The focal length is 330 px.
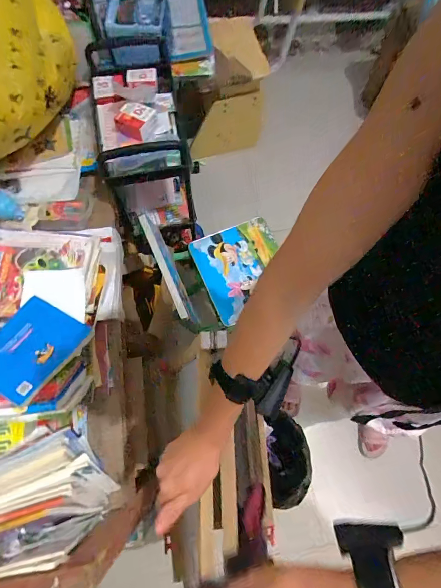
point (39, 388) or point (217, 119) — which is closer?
point (39, 388)

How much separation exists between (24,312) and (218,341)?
0.460 meters

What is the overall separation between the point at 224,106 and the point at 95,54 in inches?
22.77

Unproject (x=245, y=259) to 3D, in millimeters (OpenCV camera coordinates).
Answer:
(79, -111, 1042)

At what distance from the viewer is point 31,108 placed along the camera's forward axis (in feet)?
2.445

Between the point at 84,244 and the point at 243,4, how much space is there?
140.4cm

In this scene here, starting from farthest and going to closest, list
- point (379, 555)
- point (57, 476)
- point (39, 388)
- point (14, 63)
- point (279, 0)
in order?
point (279, 0) > point (14, 63) > point (39, 388) > point (57, 476) > point (379, 555)

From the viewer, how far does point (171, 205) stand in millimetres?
1110

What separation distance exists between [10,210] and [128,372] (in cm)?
54.0

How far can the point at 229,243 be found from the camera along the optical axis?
41.58 inches

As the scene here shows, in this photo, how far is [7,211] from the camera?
34.67 inches

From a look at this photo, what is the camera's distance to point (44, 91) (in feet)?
2.506

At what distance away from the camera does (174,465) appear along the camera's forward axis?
42.4 cm

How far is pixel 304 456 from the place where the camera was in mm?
961

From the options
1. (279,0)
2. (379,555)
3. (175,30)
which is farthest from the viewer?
(279,0)

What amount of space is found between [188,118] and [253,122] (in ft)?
1.682

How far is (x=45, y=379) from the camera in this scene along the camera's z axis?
62.0cm

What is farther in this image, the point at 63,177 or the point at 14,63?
the point at 63,177

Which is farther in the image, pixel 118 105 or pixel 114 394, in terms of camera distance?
pixel 118 105

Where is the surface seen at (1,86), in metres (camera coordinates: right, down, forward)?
(-0.421, -0.399, 0.630)

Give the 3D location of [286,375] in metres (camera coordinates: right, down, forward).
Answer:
(0.082, 0.101, 0.410)

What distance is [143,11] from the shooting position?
90.4cm

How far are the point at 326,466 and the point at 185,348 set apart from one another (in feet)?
2.221
